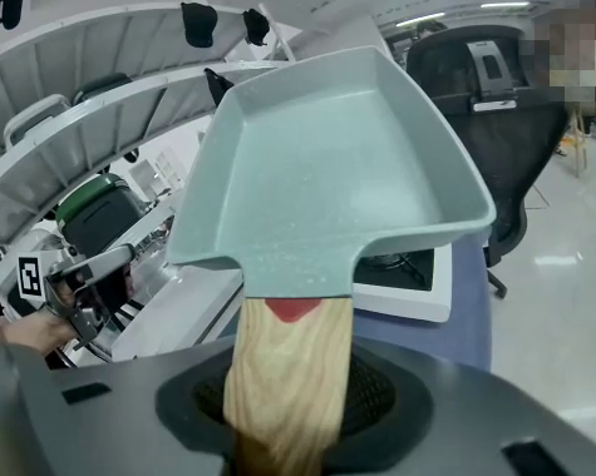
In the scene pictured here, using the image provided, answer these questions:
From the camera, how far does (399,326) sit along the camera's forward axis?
0.319 m

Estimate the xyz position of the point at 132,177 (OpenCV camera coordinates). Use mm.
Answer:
(-4593, -1707, 4183)

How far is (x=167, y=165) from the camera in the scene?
415.2 centimetres

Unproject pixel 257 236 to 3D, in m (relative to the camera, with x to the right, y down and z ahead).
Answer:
(-0.028, -0.001, 0.133)

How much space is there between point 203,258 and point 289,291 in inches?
2.25

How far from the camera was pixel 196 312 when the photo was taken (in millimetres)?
652

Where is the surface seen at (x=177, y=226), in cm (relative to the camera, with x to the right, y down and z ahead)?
(-8.4, -0.9, 11.9)

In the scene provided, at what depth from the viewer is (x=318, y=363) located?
0.065 meters

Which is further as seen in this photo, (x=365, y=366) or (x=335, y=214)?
(x=335, y=214)

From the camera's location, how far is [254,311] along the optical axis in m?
0.081

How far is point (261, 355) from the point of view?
0.227ft

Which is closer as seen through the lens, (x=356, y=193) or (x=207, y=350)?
(x=207, y=350)

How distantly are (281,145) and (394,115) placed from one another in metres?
0.101

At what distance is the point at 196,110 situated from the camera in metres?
1.079

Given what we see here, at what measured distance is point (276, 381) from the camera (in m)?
0.064

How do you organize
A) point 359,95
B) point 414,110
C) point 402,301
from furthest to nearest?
point 402,301, point 359,95, point 414,110

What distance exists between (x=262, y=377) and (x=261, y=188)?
12.3 cm

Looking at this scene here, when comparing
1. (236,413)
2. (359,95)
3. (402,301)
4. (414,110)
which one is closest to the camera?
(236,413)

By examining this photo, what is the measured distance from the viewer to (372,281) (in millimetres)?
344

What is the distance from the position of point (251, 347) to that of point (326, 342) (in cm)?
3.1

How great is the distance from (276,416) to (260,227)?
0.364 feet

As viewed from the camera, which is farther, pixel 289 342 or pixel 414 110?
pixel 414 110

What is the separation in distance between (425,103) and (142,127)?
121.8cm
